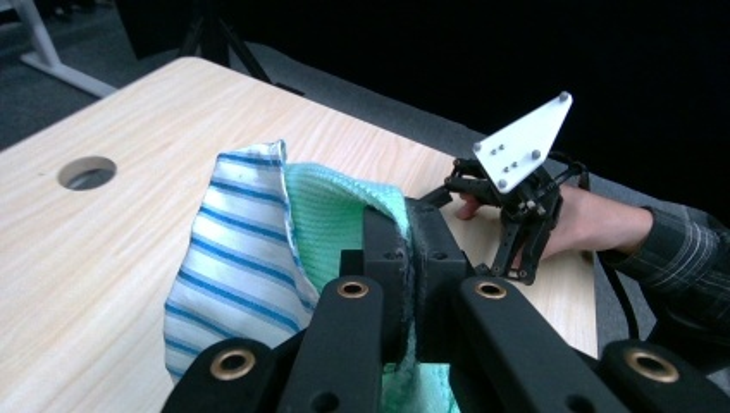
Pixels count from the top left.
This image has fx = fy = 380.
Nearer to camera: pixel x=257, y=350, or pixel x=33, y=331? -> Pixel x=257, y=350.
Nearer to camera: pixel x=114, y=69, or pixel x=85, y=265? -> Pixel x=85, y=265.
Nearer to camera: pixel x=23, y=36, or pixel x=40, y=195? -> Pixel x=40, y=195.
